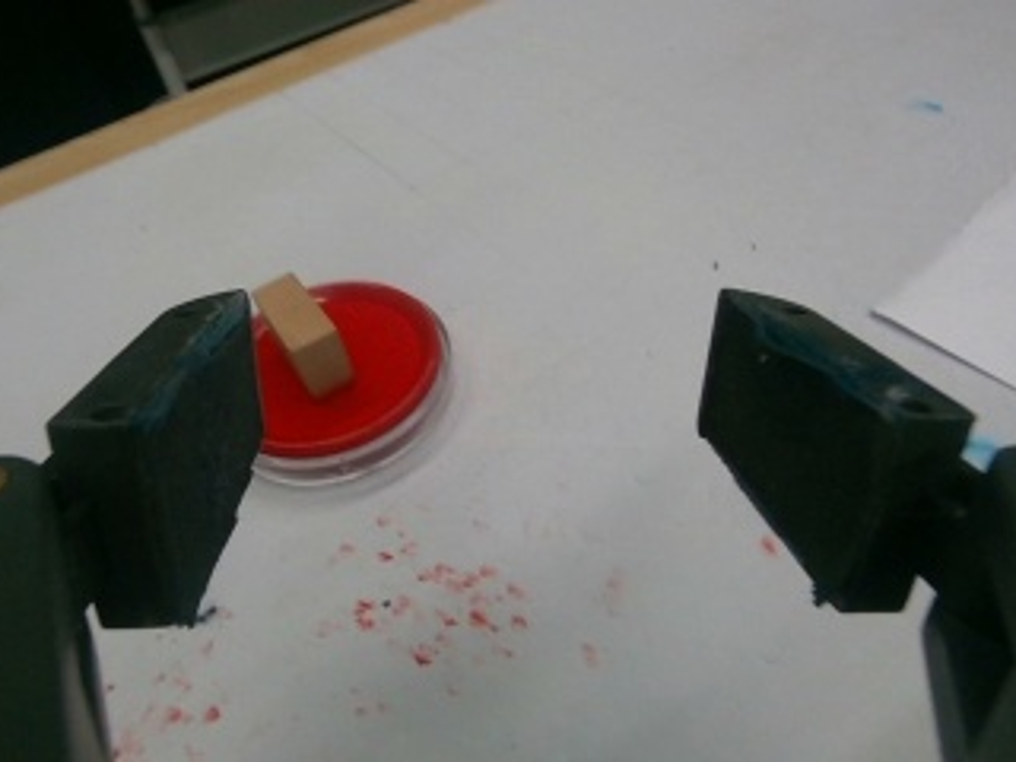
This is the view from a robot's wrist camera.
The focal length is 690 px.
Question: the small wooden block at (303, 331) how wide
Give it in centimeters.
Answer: The breadth of the small wooden block at (303, 331) is about 1.7cm.

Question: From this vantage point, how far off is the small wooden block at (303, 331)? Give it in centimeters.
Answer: The camera is separated from the small wooden block at (303, 331) by 19.9cm.

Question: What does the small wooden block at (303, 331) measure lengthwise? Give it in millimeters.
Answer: Physically, the small wooden block at (303, 331) is about 40mm in length.

